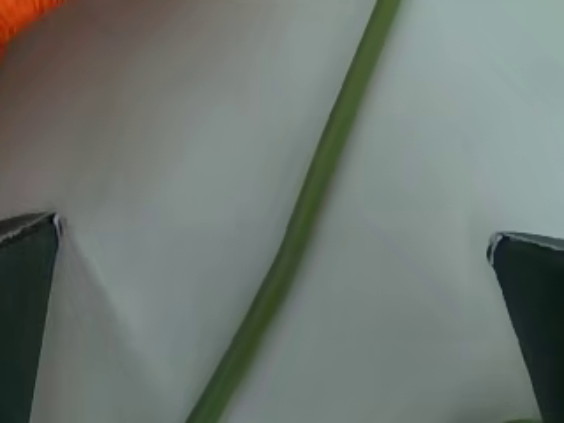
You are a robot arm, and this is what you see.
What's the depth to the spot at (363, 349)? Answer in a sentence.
Looking through the camera, the spot at (363, 349) is about 11.0 centimetres away.
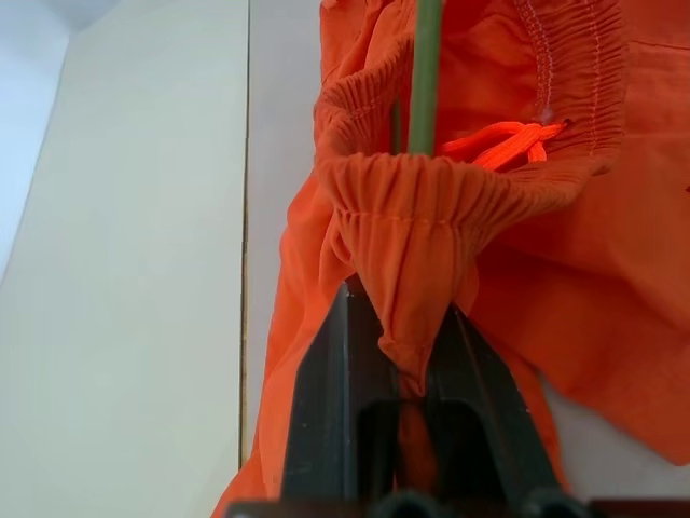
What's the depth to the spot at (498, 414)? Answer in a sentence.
Looking through the camera, the spot at (498, 414) is about 5.8 centimetres away.
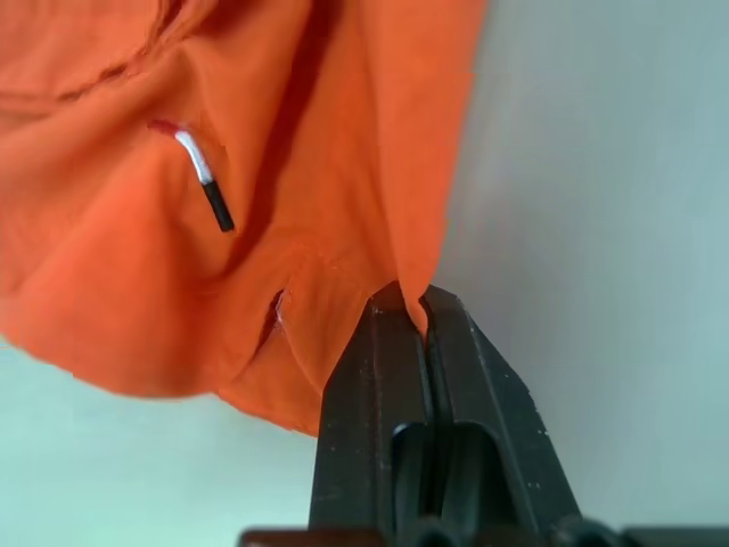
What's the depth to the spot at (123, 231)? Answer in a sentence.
Looking through the camera, the spot at (123, 231) is about 10.5 centimetres away.
